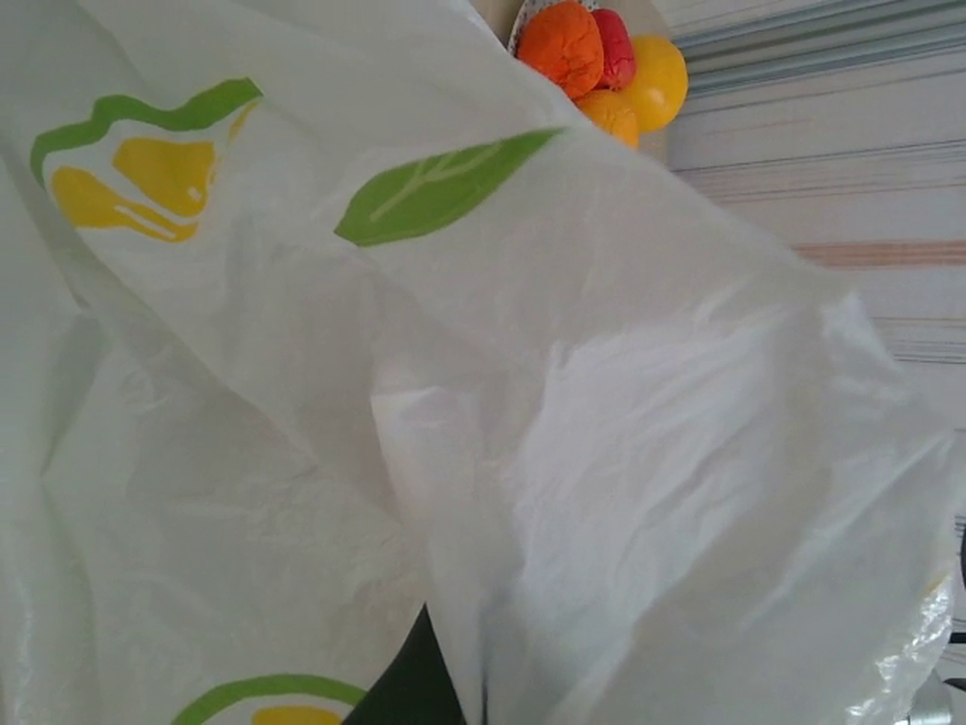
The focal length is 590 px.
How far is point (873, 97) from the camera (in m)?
0.658
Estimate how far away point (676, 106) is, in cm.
51.3
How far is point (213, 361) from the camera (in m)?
0.203
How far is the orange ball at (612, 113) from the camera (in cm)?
46.3
